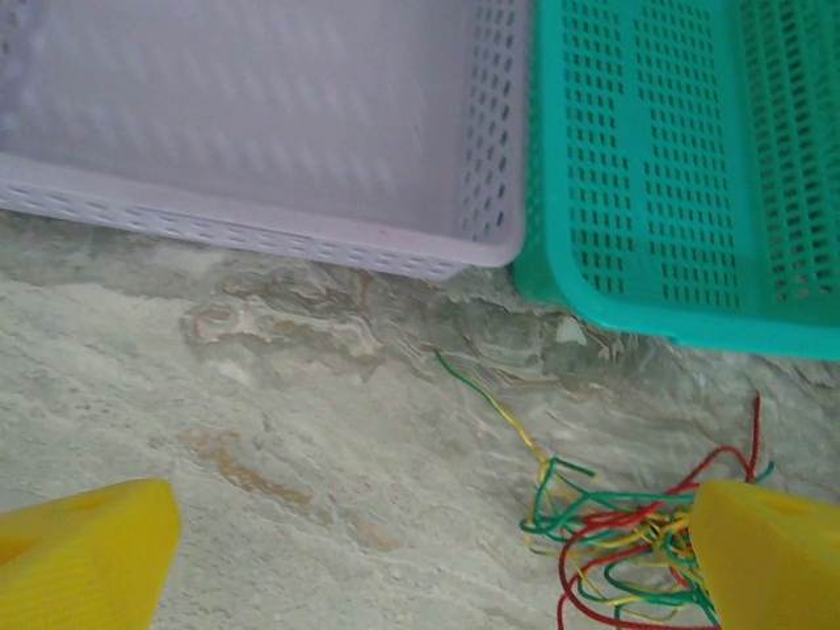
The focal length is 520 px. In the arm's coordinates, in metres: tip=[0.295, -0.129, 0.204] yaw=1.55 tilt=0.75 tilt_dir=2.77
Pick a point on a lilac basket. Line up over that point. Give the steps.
Lilac basket: at (263, 225)
Going straight down, the gripper lands at: (324, 470)
Error right in the picture ≈ -0.037 m
Error up in the picture ≈ 0.096 m
Picture right, in the arm's axes = (cos(yaw), sin(yaw)) = (cos(1.55), sin(1.55)) = (0.021, 1.000)
Picture up, in the arm's axes = (-sin(yaw), cos(yaw)) = (-1.000, 0.021)
Move = error right × picture right + error up × picture up = -0.037 × (0.021, 1.000) + 0.096 × (-1.000, 0.021) = (-0.097, -0.035) m
Goal = tip + move = (0.295, -0.129) + (-0.097, -0.035) = (0.198, -0.164) m
Distance to move = √((-0.097)² + (-0.035)²) = 0.103 m
Lined up to begin with (within 0.02 m)? 0.103 ≥ 0.02, so no
